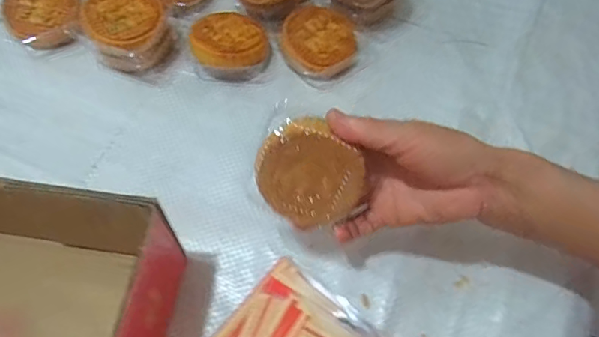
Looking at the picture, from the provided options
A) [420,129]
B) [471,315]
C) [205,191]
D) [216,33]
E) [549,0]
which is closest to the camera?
[420,129]

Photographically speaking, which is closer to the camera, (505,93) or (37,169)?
(37,169)

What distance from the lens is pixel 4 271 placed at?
0.376 m

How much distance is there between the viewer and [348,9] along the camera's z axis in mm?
494

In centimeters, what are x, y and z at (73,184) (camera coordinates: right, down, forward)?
(-19.8, 1.4, 42.0)

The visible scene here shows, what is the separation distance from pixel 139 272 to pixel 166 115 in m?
0.204

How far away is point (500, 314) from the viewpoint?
1.218 feet

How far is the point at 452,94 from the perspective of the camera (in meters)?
0.480

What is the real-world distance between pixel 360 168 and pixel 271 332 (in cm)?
13.5

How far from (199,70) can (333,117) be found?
23.0cm

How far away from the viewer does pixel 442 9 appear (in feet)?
1.772

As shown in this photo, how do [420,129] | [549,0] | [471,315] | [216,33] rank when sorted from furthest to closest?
[549,0]
[216,33]
[471,315]
[420,129]

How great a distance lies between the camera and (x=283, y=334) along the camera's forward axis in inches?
13.45

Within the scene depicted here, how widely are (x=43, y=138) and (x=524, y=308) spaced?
0.440 m

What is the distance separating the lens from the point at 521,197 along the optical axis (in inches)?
12.24

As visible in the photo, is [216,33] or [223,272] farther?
[216,33]

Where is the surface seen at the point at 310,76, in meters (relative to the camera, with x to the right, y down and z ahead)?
(0.011, -0.091, 0.471)

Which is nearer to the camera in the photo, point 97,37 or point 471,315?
point 471,315

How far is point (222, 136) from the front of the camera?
0.449m

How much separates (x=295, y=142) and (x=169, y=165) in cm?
17.5

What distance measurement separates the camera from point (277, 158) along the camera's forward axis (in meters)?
0.311

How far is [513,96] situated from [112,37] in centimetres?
38.7

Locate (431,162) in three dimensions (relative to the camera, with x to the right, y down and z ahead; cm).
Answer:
(8.2, -0.4, 29.8)
